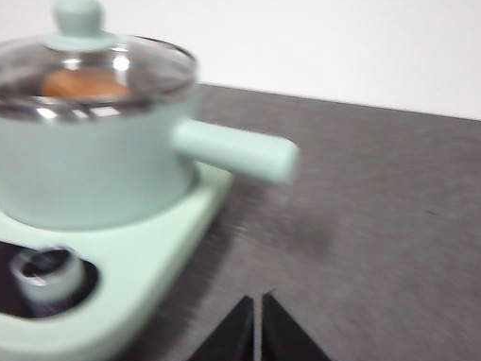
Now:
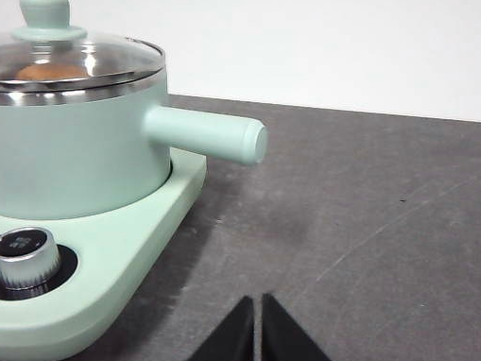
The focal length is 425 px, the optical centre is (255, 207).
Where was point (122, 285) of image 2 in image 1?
[143, 305]
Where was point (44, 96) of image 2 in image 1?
[75, 114]
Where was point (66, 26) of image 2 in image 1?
[98, 33]
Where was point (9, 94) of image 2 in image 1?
[39, 110]
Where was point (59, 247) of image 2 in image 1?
[82, 265]
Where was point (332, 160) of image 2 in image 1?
[359, 163]
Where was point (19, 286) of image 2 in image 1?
[44, 308]
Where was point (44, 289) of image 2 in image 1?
[68, 309]
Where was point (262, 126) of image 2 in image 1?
[293, 146]
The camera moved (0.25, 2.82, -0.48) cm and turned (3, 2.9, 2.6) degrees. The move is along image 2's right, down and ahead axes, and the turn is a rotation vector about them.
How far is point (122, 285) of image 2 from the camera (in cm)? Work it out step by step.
Same point in image 1: (143, 305)
Lens distortion: small
Corrected for the turn = (143, 305) rotated by (-3, -2.9, -2.6) degrees = (123, 336)
Parallax in y = 336 - 285 = 51 px
Pixels from centre = 336 - 207 = 129 px
Depth = (focal length · move down - pixels from centre · move ahead) / parallax = (425 · 2.82 - 129 · (-0.48)) / 51 = (1198.5 - (-61.92)) / 51 = 1260.42 / 51 = 24.7 cm
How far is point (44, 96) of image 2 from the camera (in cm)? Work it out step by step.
Same point in image 1: (75, 114)
Lens distortion: small
Corrected for the turn = (75, 114) rotated by (-3, -2.9, -2.6) degrees = (47, 144)
Parallax in y = 144 - 96 = 48 px
Pixels from centre = 144 - 207 = -63 px
Depth = (focal length · move down - pixels from centre · move ahead) / parallax = (425 · 2.82 - (-63) · (-0.48)) / 48 = (1198.5 - 30.24) / 48 = 1168.26 / 48 = 24.3 cm
